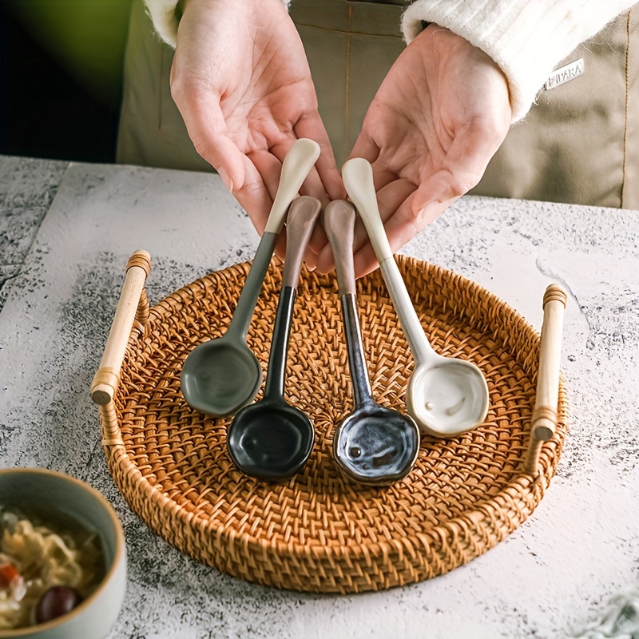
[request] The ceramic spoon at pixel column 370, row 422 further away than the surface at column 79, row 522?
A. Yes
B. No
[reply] A.
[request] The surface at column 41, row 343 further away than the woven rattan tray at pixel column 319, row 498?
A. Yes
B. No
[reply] A.
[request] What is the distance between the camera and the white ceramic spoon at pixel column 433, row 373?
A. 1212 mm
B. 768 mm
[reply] B.
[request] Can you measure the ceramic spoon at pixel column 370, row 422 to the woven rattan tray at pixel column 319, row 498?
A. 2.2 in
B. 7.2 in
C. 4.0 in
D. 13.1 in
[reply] A.
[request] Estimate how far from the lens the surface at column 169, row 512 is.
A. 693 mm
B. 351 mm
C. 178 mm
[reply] A.
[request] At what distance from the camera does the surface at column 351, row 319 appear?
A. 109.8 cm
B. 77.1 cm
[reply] B.
